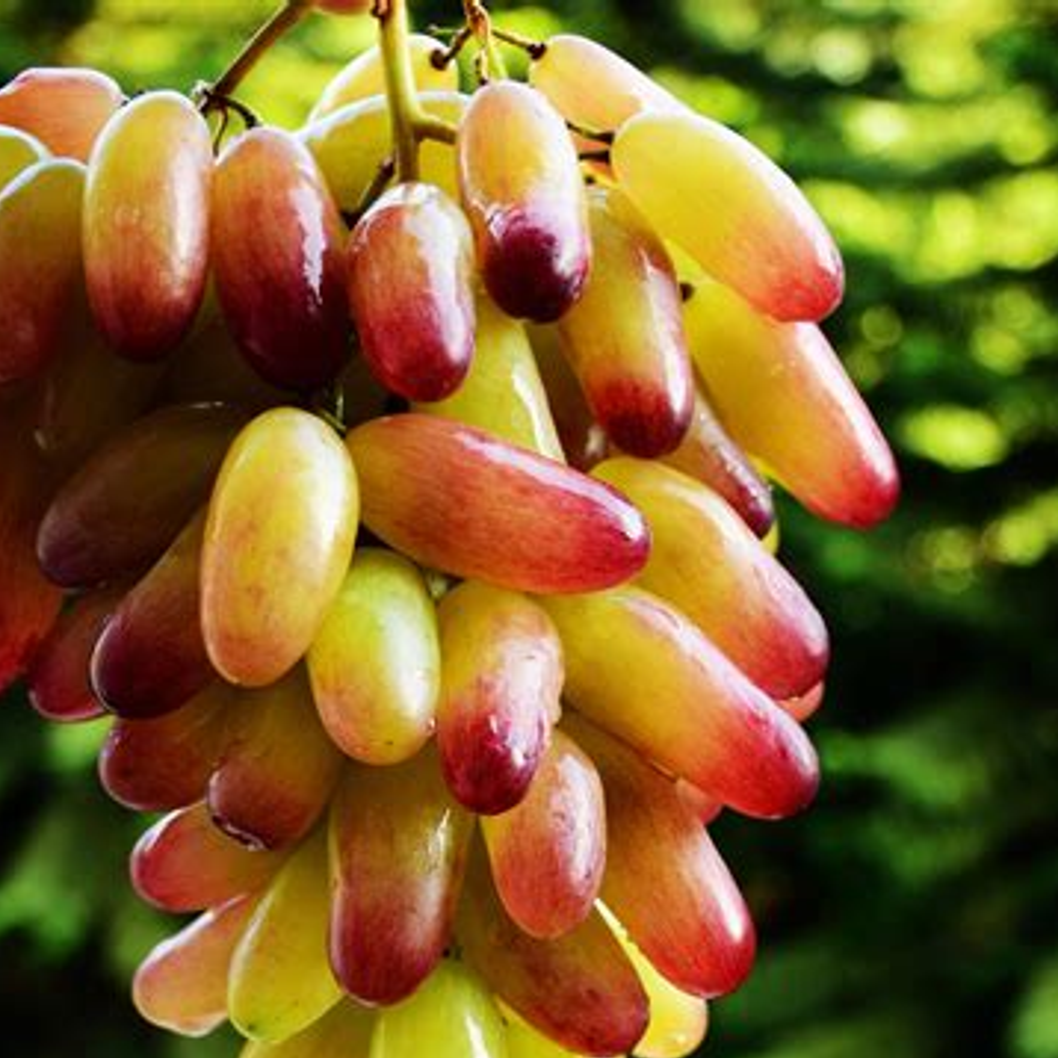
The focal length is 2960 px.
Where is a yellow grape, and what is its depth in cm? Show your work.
Position in the image: (276, 545)
Endpoints: (246, 684), (302, 412)
Size in the image = √((302 - 246)² + (684 - 412)²) = 278 px
Actual size ≈ 3.4 cm
Depth = focal length · actual size / size in the image = 2960 · 3.4 / 278 = 36.2 cm
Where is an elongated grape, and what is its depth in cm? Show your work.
Position in the image: (492, 509)
Endpoints: (353, 459), (642, 562)
Size in the image = √((642 - 353)² + (562 - 459)²) = 307 px
Actual size ≈ 3.8 cm
Depth = focal length · actual size / size in the image = 2960 · 3.8 / 307 = 36.6 cm
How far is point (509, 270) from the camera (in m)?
0.36
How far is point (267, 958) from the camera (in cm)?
39.9
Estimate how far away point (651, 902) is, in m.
0.39
